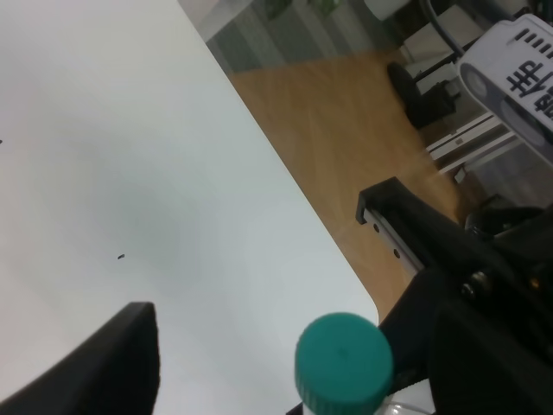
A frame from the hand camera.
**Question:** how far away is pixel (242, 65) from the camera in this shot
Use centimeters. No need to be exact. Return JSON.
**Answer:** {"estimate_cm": 195}

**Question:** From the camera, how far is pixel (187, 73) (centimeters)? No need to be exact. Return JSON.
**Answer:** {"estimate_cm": 52}

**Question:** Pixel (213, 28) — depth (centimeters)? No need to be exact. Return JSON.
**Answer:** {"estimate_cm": 105}

